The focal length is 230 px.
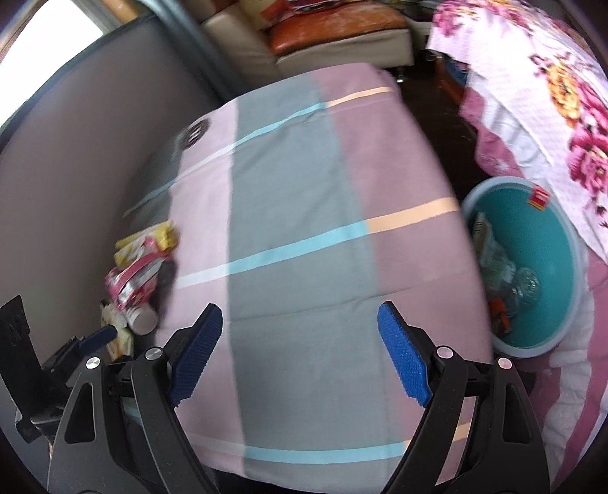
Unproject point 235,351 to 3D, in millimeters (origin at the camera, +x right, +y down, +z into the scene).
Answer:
(-67, 108, 215)

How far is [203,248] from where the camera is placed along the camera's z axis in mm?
280

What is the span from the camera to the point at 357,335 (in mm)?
181

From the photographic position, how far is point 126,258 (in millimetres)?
305

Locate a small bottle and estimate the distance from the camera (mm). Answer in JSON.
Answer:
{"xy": [143, 319], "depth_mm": 246}

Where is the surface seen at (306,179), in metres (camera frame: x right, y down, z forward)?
(0.007, -0.074, 0.256)

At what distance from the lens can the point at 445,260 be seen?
17.4 cm

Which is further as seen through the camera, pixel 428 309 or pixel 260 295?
pixel 260 295

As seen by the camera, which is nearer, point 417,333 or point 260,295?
point 417,333

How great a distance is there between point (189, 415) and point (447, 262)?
324 millimetres

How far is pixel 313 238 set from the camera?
0.227m

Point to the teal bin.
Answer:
[562,266]

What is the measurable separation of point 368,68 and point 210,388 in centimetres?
52.1

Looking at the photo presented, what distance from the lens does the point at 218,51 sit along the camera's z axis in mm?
690

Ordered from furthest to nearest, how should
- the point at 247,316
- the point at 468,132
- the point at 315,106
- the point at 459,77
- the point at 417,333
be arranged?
the point at 468,132, the point at 459,77, the point at 315,106, the point at 247,316, the point at 417,333

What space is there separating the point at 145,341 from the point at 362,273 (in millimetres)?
311

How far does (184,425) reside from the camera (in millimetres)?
199

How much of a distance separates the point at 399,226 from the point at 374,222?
0.078ft

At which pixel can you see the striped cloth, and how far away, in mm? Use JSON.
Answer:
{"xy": [304, 213], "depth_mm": 242}

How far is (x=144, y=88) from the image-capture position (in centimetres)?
55.0
